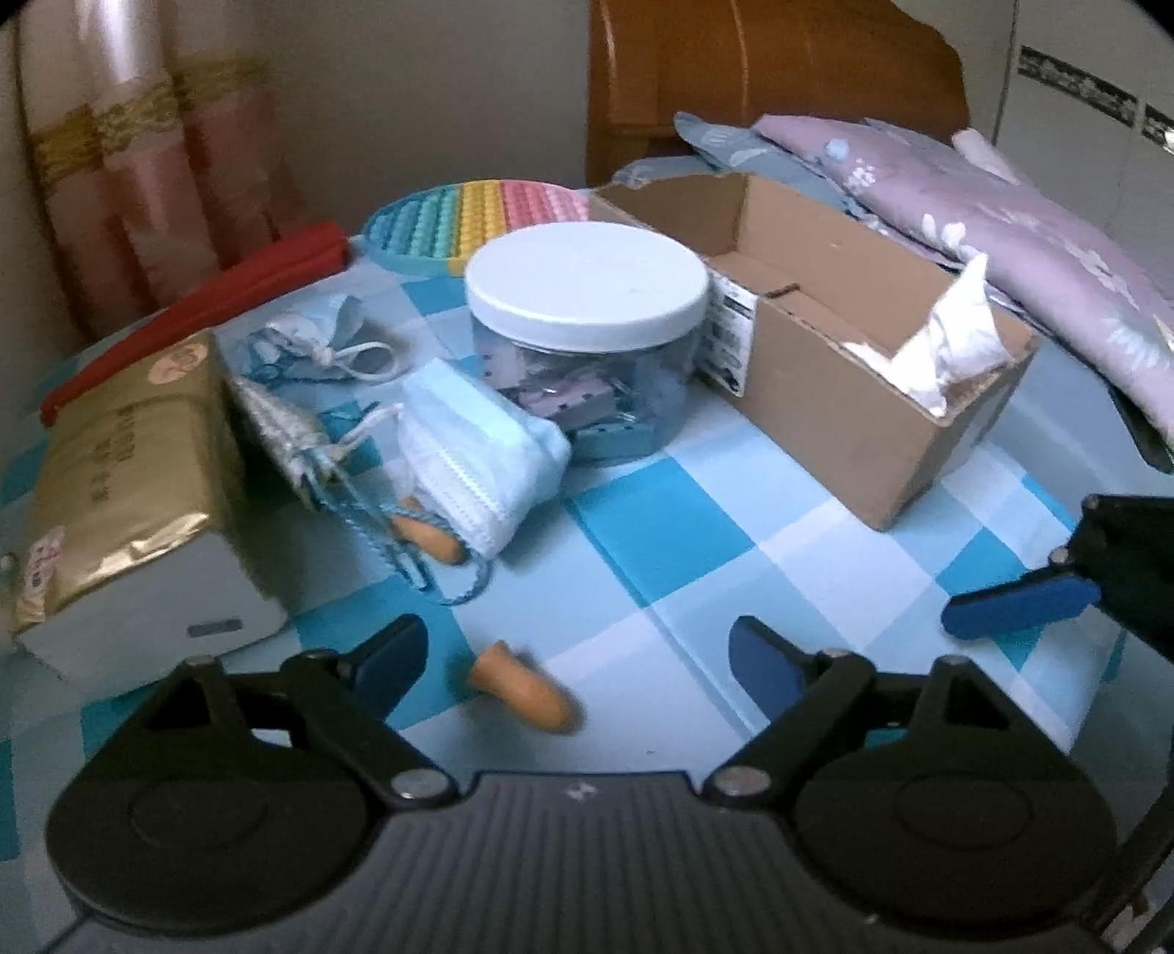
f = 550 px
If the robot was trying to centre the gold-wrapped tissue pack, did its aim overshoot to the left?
no
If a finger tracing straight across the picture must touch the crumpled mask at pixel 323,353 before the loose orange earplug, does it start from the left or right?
left
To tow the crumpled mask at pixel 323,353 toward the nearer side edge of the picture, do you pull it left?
yes
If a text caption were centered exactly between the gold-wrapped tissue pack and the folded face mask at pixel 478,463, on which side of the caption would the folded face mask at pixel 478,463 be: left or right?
right
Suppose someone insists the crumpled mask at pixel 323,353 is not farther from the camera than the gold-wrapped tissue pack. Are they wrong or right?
wrong
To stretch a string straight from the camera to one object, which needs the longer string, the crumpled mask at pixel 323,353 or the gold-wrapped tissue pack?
the crumpled mask
